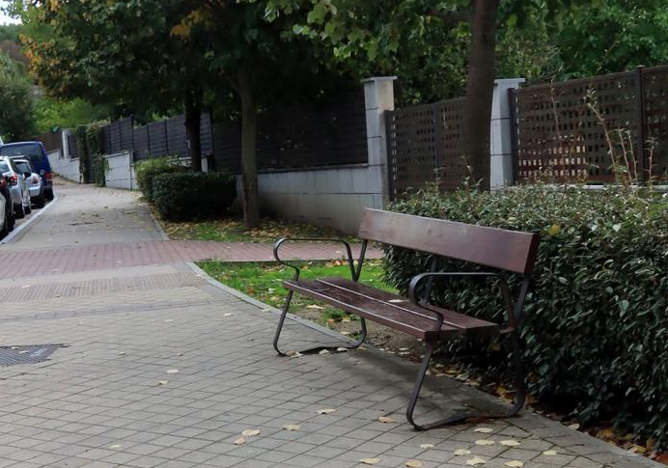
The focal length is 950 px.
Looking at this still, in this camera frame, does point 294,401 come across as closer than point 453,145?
Yes

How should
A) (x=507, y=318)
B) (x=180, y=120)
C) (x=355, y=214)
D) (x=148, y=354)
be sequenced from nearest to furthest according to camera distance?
1. (x=507, y=318)
2. (x=148, y=354)
3. (x=355, y=214)
4. (x=180, y=120)

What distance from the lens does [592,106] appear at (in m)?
6.82

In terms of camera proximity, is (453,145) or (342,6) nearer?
(342,6)

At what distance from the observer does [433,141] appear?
46.3 feet

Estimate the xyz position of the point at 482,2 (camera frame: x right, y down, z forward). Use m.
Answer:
(1.16, -1.81, 7.35)

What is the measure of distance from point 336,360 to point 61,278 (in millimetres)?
6521

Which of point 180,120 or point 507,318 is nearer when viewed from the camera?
point 507,318

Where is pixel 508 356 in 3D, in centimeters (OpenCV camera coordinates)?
(110, 77, 607)

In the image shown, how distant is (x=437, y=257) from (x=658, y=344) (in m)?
2.46

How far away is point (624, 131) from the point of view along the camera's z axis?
8808 mm

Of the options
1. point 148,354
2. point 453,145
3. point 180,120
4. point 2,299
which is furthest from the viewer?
point 180,120

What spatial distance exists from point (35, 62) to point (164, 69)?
982 centimetres

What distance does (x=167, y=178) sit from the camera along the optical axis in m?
20.6

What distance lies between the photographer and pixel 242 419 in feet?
18.4

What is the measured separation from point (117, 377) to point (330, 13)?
12.2 ft

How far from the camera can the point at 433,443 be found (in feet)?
16.4

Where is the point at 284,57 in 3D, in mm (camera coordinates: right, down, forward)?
(-881, -3128, 16609)

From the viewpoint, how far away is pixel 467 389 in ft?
19.7

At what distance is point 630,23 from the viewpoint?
32.1m

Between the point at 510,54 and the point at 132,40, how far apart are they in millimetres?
11395

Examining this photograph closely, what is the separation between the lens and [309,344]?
753cm

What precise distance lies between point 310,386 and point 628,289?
2388 mm
